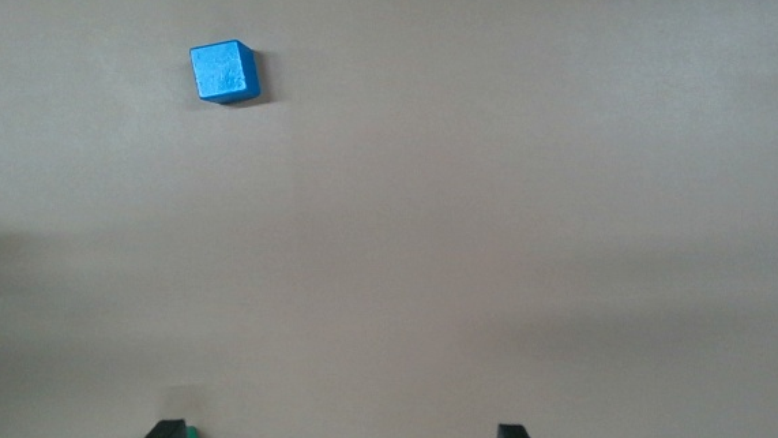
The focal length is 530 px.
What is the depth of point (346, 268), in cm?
58.7
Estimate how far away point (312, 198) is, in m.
0.57
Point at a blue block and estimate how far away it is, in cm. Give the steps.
Location: (225, 71)
Endpoints: (195, 78), (257, 66)
Span in the image = √((257 - 195)² + (78 - 66)²) = 63 px
Actual span ≈ 6.4 cm
Distance = focal length · actual span / span in the image = 530 · 6.4 / 63 = 53.8 cm
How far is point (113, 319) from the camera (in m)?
0.61
